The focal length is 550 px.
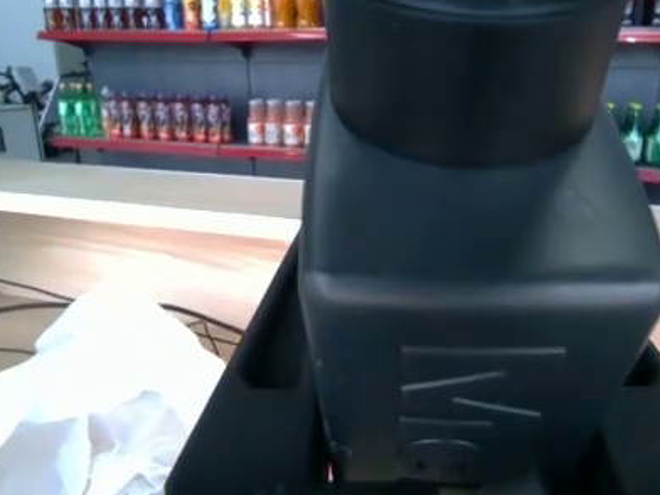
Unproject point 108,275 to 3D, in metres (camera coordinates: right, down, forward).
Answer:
(-0.248, 0.032, 0.658)

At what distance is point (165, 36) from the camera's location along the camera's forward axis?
1.864m

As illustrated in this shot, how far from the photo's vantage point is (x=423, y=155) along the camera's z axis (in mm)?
61

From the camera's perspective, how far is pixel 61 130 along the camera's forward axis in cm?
203.0

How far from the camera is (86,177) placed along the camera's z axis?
606 mm

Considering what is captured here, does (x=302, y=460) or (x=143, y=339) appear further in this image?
(x=143, y=339)

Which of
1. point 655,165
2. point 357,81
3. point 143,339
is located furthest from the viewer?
point 655,165

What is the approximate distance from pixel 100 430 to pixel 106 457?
0.093 feet

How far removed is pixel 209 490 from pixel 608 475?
5.0 cm

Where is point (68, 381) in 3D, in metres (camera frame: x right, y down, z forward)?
(-0.186, 0.097, 0.420)

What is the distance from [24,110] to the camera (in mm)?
3199

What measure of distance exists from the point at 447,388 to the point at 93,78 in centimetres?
239.2

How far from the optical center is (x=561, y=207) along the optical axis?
0.190ft

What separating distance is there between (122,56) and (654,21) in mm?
1816

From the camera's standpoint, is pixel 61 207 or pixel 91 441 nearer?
pixel 91 441

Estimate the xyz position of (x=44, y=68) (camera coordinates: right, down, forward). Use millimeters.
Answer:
(-1581, -1006, 3264)

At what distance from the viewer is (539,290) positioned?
0.053m

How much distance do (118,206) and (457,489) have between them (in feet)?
1.527

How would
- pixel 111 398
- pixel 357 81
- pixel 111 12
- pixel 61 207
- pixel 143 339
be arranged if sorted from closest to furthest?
1. pixel 357 81
2. pixel 143 339
3. pixel 111 398
4. pixel 61 207
5. pixel 111 12

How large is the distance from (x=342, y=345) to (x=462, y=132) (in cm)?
2.6

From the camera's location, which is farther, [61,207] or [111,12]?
[111,12]

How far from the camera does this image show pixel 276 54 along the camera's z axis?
1.965 m

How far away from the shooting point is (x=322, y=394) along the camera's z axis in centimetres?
6.9
